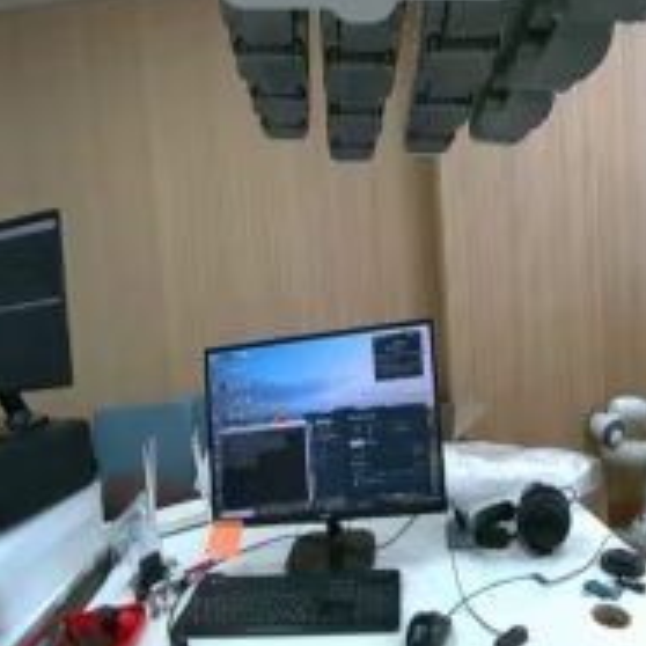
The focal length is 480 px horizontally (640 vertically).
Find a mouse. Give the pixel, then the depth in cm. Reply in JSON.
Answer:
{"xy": [428, 637], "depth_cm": 76.2}

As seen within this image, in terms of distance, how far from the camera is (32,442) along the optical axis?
1146 millimetres

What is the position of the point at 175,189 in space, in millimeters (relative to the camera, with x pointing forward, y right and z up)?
(2848, -869, 593)

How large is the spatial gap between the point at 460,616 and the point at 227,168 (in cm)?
241.4

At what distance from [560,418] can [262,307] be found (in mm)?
1745

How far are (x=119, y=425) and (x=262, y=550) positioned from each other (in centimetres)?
168.7

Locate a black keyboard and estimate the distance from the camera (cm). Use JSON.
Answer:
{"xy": [296, 602], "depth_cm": 92.2}

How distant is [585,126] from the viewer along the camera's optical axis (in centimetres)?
252.6

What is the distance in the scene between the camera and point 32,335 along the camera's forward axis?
1.171 metres

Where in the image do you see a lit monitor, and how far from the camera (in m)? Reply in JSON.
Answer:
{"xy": [324, 428], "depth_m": 1.081}

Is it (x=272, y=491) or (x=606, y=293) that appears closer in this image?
(x=272, y=491)

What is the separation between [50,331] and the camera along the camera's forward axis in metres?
1.158

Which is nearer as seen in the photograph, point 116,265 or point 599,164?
point 599,164

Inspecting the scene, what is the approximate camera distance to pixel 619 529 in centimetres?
264.5

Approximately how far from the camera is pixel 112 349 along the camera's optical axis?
2.868 meters

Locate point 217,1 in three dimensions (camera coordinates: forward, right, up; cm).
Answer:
(284.5, -62.0, 142.0)

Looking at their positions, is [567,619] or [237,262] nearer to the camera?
[567,619]

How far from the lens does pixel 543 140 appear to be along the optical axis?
99.36 inches

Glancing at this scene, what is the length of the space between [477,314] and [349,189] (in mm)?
918

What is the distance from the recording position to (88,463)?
4.307 feet
